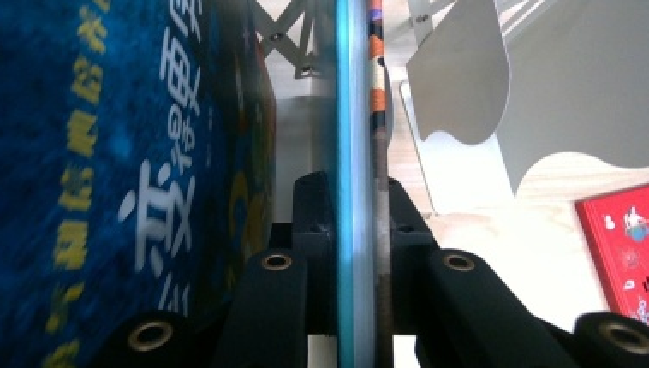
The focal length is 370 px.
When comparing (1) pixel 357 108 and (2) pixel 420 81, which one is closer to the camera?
(1) pixel 357 108

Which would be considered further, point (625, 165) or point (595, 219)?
point (595, 219)

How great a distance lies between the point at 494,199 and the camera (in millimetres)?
365

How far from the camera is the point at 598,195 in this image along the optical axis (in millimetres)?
382

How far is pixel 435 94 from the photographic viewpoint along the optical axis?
312 mm

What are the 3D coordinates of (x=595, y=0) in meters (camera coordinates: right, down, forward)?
(0.179, -0.122, 0.249)

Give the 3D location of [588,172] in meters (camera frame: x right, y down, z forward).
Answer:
(0.270, -0.012, 0.387)

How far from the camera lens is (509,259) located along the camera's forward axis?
0.358 m

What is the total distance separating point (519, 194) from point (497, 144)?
0.053m

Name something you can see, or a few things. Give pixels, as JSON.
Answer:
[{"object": "blue cover", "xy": [77, 144]}]

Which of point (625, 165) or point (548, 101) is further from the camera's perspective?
point (548, 101)

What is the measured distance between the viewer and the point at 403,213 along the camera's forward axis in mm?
90

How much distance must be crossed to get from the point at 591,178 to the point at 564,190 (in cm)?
3.5

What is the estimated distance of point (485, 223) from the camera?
36.0 centimetres

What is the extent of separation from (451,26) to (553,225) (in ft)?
0.745

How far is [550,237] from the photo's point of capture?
36.8 cm

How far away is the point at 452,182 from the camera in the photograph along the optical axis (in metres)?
0.361
